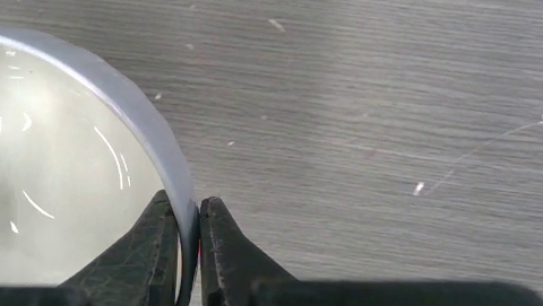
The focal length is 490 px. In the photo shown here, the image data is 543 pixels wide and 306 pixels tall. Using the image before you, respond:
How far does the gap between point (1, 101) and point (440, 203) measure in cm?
24.5

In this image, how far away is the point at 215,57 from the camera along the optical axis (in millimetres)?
271

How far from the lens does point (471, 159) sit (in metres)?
0.297

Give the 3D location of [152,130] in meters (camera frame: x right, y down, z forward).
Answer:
(-0.031, -0.006, 0.122)

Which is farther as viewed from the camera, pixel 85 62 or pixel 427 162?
pixel 427 162

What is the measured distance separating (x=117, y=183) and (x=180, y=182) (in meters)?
0.043

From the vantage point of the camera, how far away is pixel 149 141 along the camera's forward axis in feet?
0.383

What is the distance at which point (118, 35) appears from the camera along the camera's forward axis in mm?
263

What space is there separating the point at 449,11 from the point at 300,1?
3.16 inches

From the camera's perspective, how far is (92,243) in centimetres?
16.2

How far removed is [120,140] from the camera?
0.495 feet

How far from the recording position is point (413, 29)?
0.913ft

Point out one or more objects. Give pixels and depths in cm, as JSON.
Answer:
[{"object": "table", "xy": [404, 7], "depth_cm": 27.5}]

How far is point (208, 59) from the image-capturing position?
271 millimetres

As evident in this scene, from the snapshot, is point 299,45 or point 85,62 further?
point 299,45

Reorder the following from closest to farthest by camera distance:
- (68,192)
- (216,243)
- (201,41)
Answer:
(216,243), (68,192), (201,41)

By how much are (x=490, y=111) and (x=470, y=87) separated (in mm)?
18

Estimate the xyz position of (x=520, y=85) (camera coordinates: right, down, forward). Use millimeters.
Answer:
(135, -37, 290)
